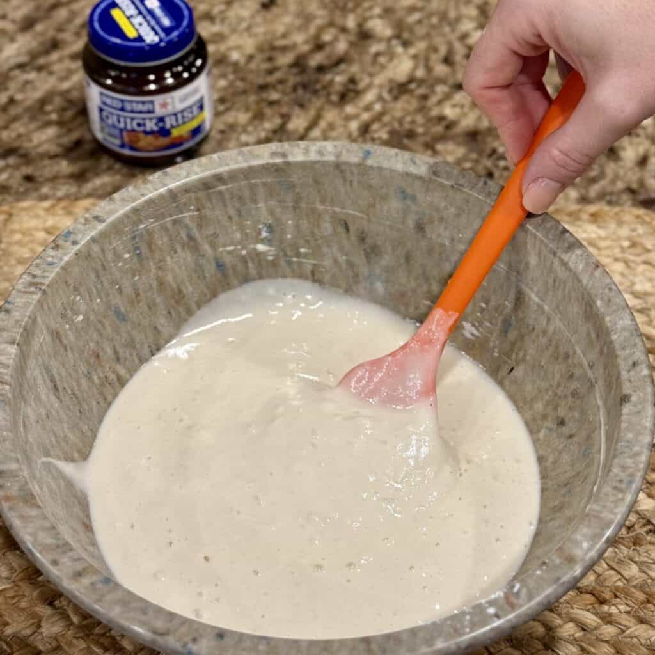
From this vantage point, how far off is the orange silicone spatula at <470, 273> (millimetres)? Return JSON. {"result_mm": 705}
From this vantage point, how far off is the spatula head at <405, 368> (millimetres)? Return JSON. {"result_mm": 712}
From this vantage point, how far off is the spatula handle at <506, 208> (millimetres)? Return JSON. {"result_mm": 693}
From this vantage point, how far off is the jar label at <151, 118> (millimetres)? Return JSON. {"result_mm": 833}
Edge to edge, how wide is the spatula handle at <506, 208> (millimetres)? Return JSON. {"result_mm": 14}
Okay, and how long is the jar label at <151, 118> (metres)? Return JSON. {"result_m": 0.06}
